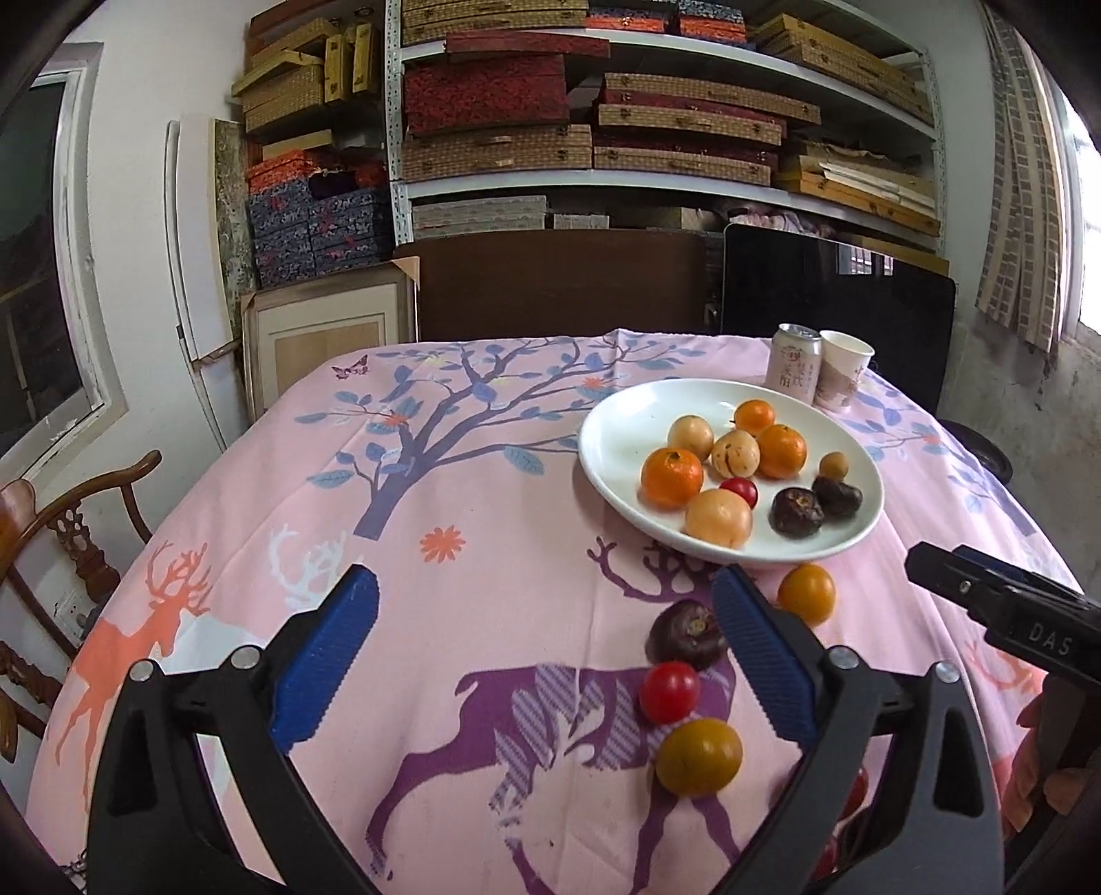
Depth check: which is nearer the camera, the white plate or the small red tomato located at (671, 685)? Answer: small red tomato
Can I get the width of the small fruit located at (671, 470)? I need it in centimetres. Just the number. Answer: 4.3
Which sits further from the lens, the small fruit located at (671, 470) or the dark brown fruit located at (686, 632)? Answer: small fruit
